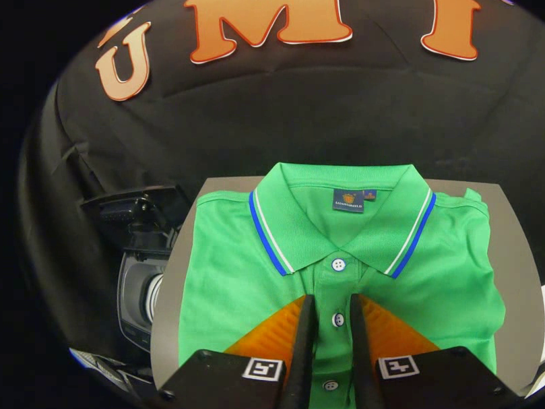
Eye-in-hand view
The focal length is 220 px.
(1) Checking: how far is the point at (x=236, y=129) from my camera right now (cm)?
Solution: 59.8
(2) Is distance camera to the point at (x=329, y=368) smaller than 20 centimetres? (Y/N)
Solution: Y
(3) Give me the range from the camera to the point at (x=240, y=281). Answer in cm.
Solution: 16.9
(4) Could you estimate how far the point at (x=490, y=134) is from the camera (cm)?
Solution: 38.9
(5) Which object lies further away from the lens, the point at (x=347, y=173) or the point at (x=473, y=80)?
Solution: point at (x=473, y=80)
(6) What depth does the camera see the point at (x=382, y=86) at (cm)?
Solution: 41.1
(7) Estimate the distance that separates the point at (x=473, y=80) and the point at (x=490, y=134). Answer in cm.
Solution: 22.5
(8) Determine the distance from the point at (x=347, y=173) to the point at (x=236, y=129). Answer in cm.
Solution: 46.9
